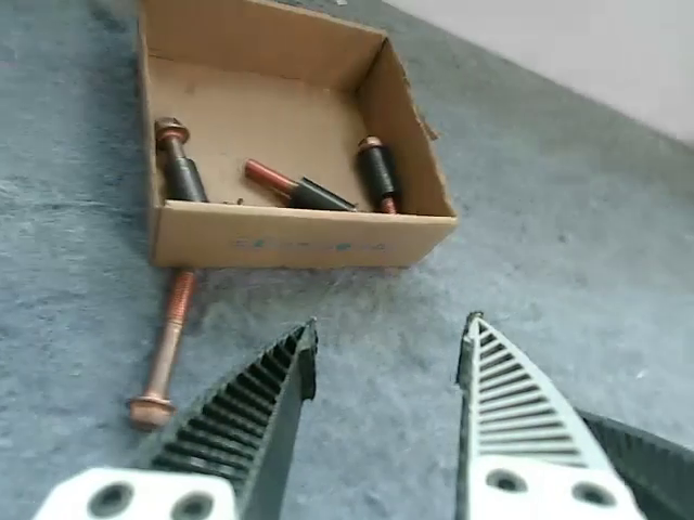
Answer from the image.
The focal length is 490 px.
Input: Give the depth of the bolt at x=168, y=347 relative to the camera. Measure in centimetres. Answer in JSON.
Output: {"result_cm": 21.6}
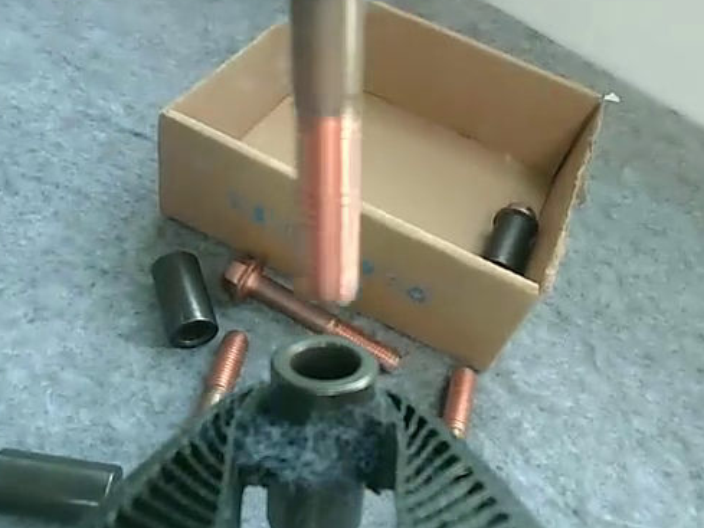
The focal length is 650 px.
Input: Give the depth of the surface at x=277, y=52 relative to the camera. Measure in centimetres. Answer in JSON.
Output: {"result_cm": 31.8}
